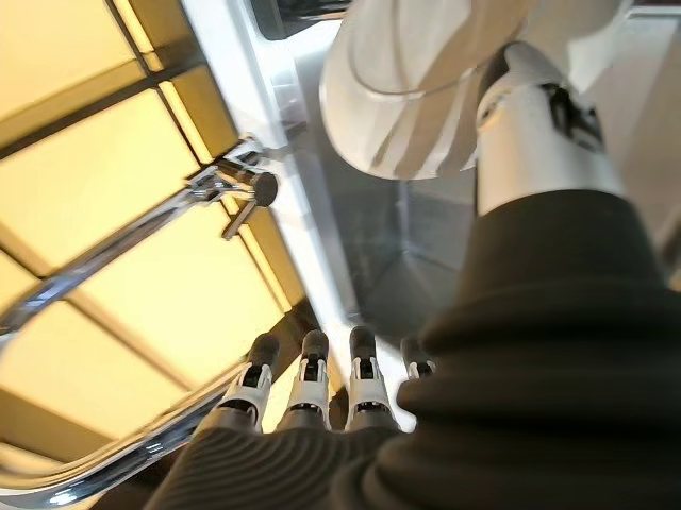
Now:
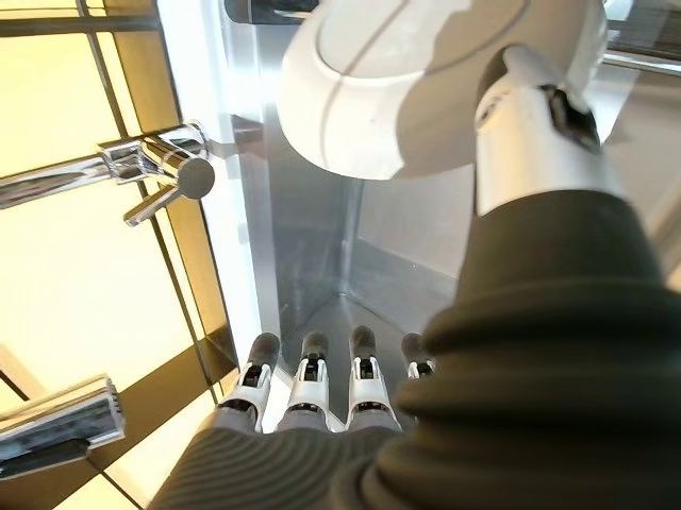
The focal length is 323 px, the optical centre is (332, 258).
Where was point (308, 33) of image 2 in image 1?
[341, 55]
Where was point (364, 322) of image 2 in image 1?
[431, 274]
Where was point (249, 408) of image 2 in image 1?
on the gripper
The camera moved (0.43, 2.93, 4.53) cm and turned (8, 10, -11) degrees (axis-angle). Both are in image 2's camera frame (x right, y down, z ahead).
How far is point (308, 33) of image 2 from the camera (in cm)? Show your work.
In image 1: (341, 55)
Lens distortion: small
Without the rotation = (341, 55) rotated by (-8, -10, 11) degrees = (318, 113)
Parallax in y = 113 − 33 = 80 px
Pixels from centre = 113 − 258 = -145 px
Depth = (focal length × move down − pixels from centre × move ahead) / parallax = (323 × 2.93 − (-145) × 4.53) / 80 = (946.39 − (-656.85)) / 80 = 1603.24 / 80 = 20.0 cm
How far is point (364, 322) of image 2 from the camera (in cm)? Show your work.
In image 1: (431, 274)
Lens distortion: small
Without the rotation = (431, 274) rotated by (-8, -10, 11) degrees = (364, 331)
Parallax in y = 331 − 322 = 9 px, too small to triangulate
Depth ≈ 63.8 cm
